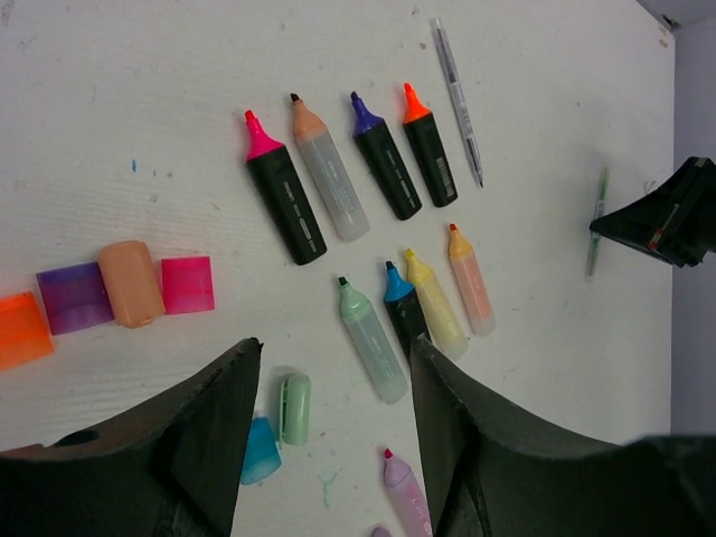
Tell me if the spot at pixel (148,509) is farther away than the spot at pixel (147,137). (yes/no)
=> no
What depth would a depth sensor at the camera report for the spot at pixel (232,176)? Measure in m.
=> 0.263
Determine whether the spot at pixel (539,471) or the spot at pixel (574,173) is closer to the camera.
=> spot at pixel (539,471)
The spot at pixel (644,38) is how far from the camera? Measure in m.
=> 0.610
